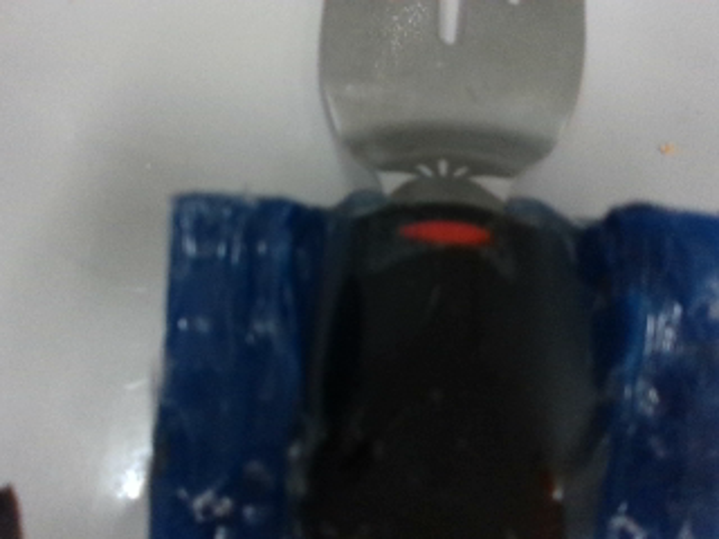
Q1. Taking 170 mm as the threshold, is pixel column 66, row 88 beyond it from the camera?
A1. no

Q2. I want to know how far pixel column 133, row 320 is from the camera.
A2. around 107 mm

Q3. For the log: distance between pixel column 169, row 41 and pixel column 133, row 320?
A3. around 48 mm

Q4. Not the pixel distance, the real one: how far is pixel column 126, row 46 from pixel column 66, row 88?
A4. around 13 mm

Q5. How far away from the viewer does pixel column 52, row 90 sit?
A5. around 118 mm

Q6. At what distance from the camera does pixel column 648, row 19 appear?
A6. around 115 mm

